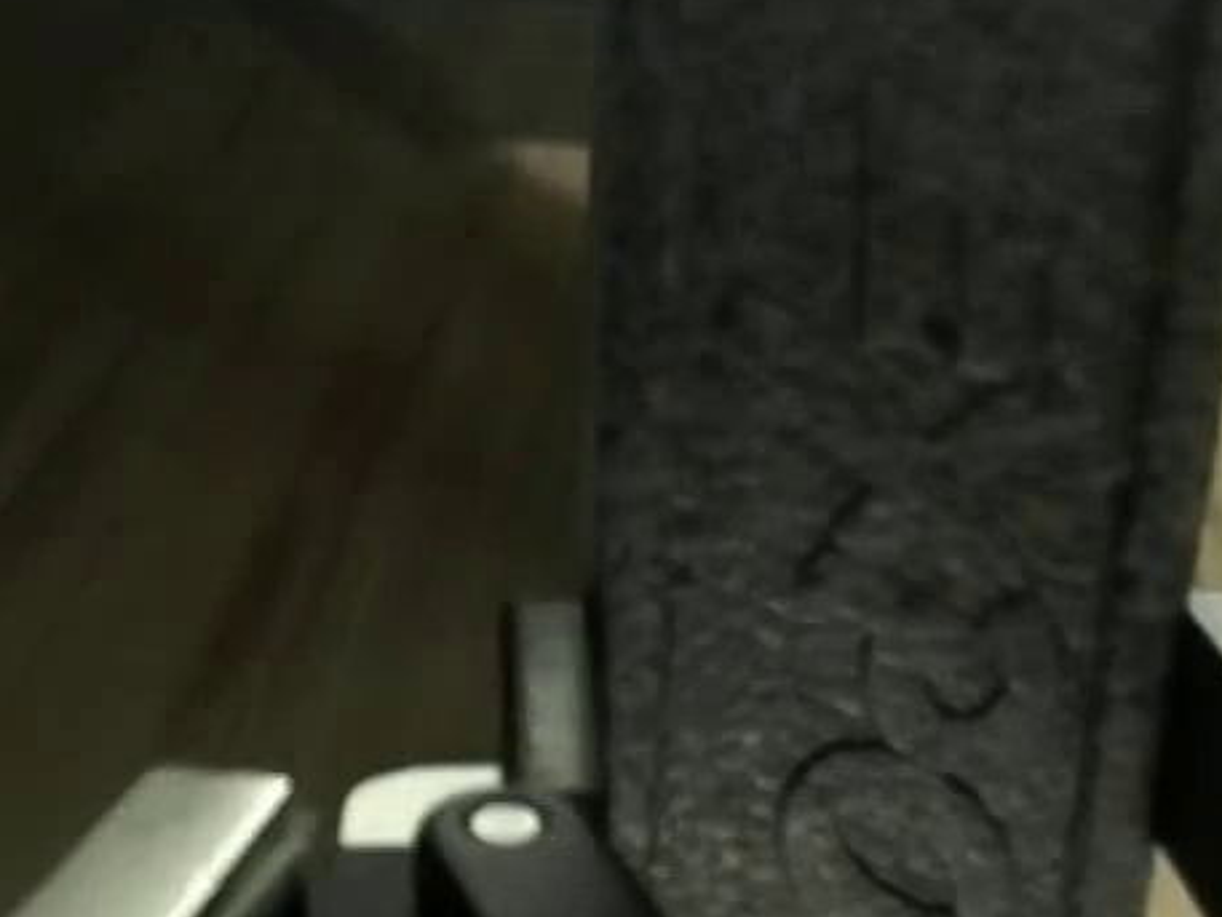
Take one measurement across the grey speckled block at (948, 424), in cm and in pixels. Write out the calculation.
True size ≈ 4.6 cm
Endpoints: (602, 396), (1212, 446)
Size in pixels = √((1212 − 602)² + (446 − 396)²) = 612 px
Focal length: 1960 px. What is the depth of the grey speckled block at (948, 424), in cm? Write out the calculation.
Depth = focal length × true size / size in pixels = 1960 × 4.6 / 612 = 14.7 cm
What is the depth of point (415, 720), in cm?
43.9
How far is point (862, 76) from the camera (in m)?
0.14
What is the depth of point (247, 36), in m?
0.92
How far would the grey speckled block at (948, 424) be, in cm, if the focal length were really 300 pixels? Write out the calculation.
Depth = focal length × true size / size in pixels = 300 × 4.6 / 612 = 2.3 cm
